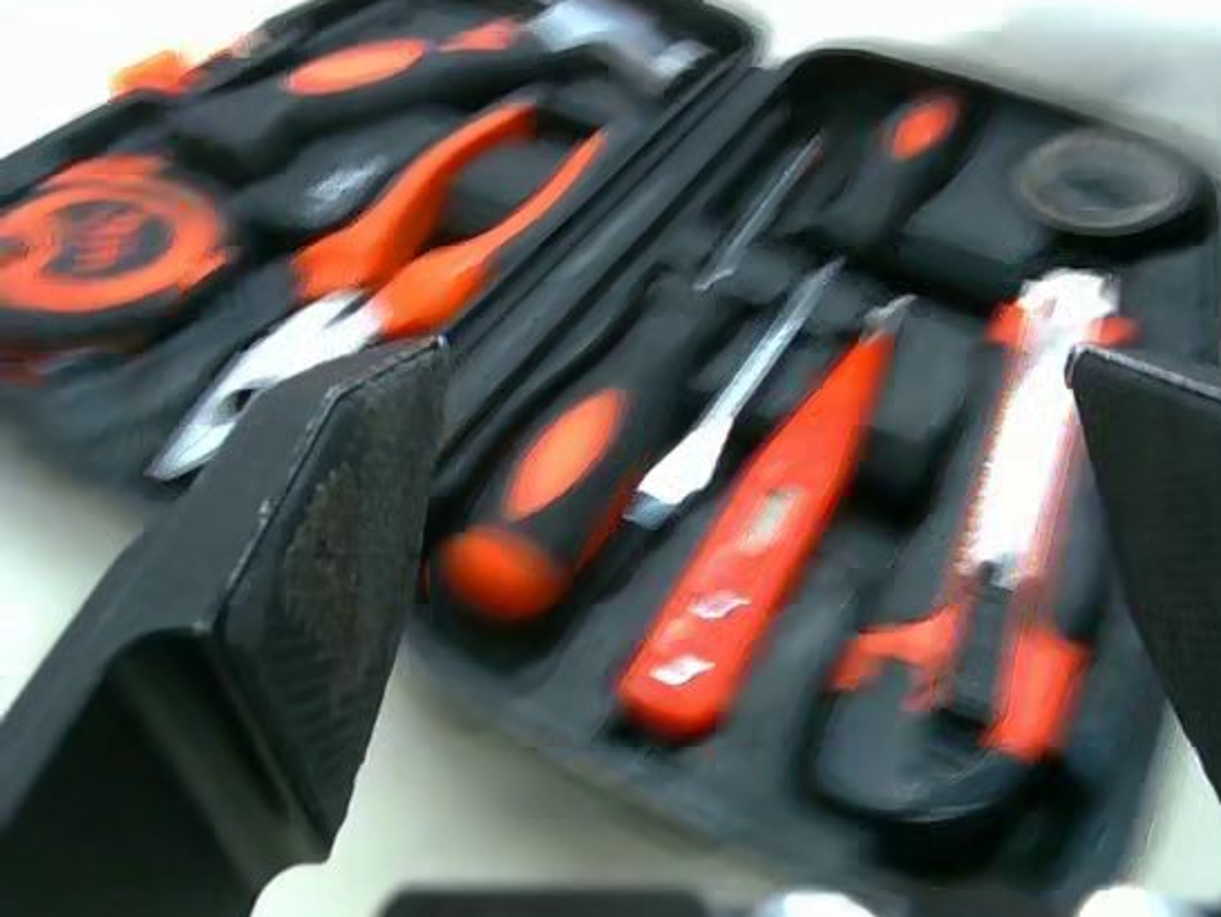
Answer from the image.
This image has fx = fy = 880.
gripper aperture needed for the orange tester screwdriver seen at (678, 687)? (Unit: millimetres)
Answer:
20 millimetres
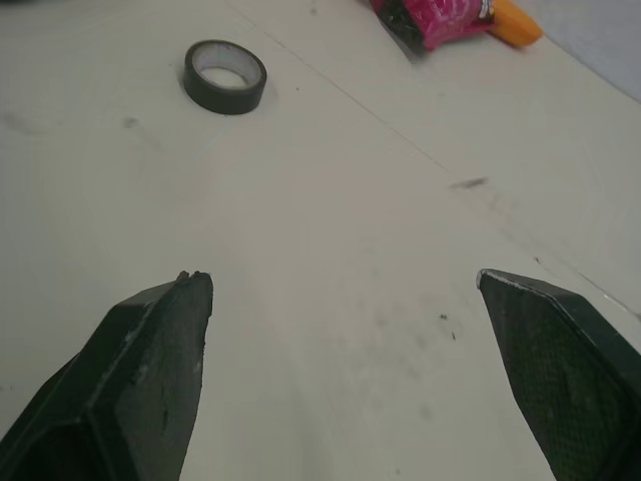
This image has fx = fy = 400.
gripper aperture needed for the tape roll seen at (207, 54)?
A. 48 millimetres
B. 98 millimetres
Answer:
A
